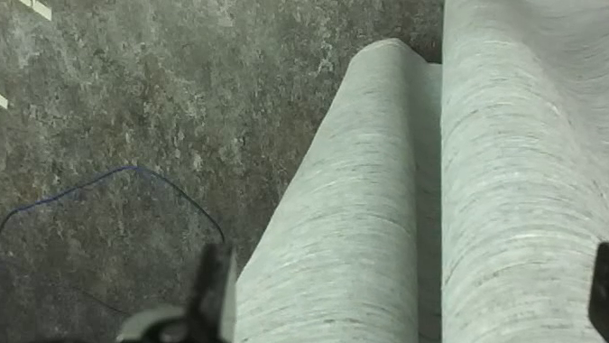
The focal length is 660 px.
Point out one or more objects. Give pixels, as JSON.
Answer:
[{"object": "curtain", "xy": [515, 197]}]

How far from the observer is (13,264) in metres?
2.025

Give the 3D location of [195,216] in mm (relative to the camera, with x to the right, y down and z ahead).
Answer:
(-300, 123, 1807)

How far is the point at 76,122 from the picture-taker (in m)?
1.791

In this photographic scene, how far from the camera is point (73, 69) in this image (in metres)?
1.736

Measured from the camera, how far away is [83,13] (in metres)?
1.672

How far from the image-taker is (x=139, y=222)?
1.858m

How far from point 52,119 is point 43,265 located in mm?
481

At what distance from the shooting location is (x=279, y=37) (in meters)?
1.576

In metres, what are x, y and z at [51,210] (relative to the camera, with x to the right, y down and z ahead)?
(-0.741, 0.115, 1.917)

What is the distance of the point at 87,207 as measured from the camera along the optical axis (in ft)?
6.177

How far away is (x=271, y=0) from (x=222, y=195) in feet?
1.738

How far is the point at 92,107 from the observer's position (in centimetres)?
176.3

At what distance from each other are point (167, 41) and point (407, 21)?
59.2cm

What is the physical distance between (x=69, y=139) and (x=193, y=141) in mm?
371
